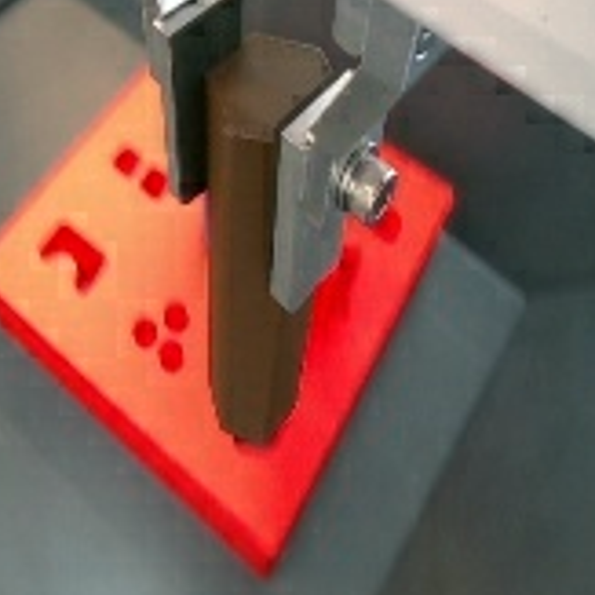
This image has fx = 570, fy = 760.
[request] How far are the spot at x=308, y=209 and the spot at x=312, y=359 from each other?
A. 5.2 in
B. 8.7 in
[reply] B
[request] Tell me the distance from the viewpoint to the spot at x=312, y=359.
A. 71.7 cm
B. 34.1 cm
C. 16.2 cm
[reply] B
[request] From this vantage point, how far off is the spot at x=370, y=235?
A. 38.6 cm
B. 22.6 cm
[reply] A
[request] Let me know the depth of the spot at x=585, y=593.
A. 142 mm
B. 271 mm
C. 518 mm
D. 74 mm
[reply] B
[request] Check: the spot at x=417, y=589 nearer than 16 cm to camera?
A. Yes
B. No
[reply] B
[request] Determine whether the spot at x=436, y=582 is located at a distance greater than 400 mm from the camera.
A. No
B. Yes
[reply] A
